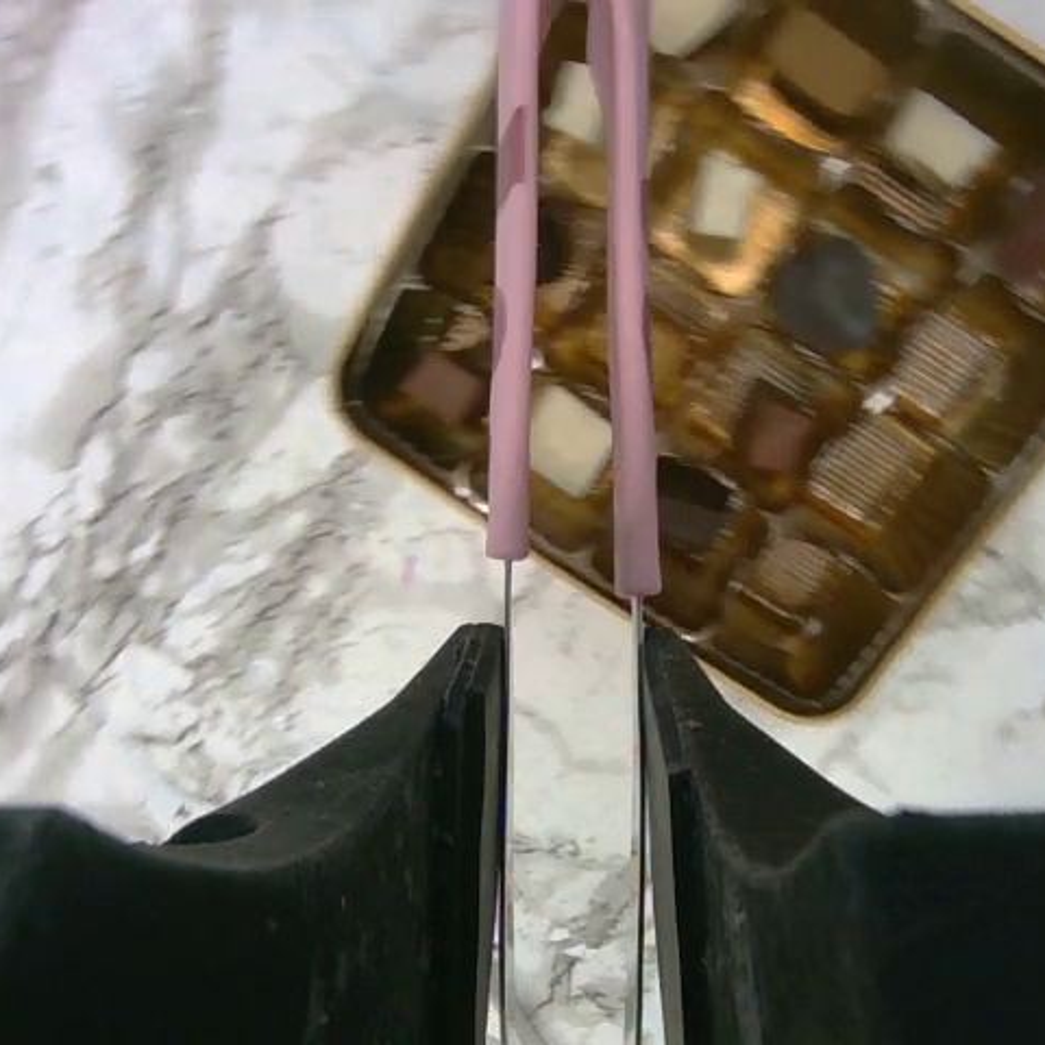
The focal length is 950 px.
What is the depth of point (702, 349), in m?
0.288
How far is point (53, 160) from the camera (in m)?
0.327
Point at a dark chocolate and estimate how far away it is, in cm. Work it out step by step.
Location: (824, 299)
Endpoints: (818, 239), (832, 354)
Size in pixels = √((832 - 818)² + (354 - 239)²) = 116 px
Physical size ≈ 3.3 cm
Depth = focal length · physical size / size in pixels = 950 · 3.3 / 116 = 27.0 cm
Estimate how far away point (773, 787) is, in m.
0.083
